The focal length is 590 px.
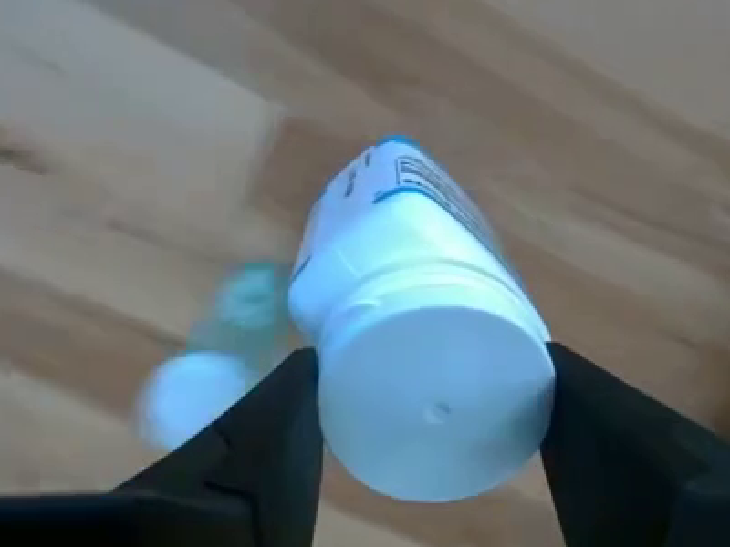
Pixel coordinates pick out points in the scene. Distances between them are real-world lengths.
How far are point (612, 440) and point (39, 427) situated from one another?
0.727 ft

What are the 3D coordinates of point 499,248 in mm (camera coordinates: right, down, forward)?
(43, -8, 186)

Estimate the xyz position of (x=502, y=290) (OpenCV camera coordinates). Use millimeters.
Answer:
(23, 3, 96)

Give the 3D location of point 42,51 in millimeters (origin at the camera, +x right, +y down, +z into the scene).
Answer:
(-92, -63, 167)

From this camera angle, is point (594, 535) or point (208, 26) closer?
point (594, 535)

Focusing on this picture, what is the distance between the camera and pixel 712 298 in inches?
7.43

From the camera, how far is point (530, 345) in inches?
3.49

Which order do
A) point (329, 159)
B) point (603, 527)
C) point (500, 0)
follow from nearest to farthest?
1. point (603, 527)
2. point (500, 0)
3. point (329, 159)

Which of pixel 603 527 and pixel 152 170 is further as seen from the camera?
pixel 152 170

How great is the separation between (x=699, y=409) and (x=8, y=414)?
255 mm

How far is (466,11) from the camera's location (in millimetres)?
157

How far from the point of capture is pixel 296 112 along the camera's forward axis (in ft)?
0.560

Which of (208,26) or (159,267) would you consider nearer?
(208,26)

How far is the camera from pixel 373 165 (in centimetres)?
15.0

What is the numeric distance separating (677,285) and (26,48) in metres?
0.209

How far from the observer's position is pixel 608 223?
180mm

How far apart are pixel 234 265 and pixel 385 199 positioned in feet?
0.286

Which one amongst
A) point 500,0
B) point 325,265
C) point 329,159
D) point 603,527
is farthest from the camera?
point 329,159

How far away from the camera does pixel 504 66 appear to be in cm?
16.3

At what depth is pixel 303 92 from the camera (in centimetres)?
16.8

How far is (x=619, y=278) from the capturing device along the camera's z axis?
0.188m

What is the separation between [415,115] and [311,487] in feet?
0.370

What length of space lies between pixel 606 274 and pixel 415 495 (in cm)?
11.8
